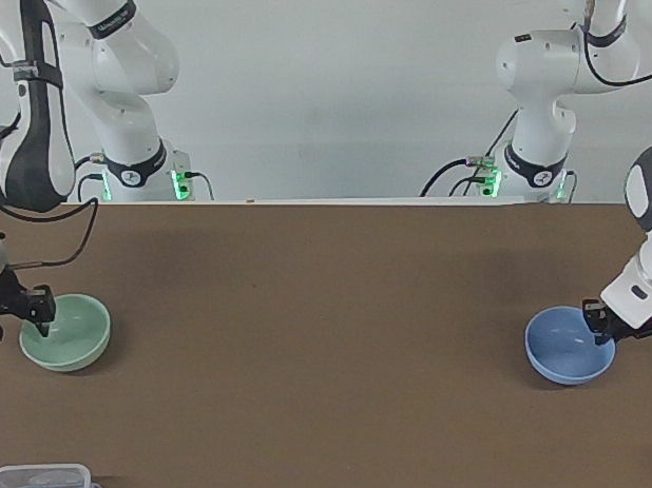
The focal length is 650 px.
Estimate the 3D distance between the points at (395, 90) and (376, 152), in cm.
21.8
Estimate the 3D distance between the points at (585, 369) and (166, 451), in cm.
65.6
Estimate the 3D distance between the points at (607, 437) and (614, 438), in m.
0.011
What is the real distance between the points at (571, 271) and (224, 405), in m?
0.652
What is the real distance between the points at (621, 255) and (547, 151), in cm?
25.2
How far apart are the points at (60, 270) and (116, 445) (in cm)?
37.0
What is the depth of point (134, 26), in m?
1.059
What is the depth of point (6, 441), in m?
0.948
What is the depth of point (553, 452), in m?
0.958
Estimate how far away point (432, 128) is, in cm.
186.5
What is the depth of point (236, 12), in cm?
156.4
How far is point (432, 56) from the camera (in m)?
1.686
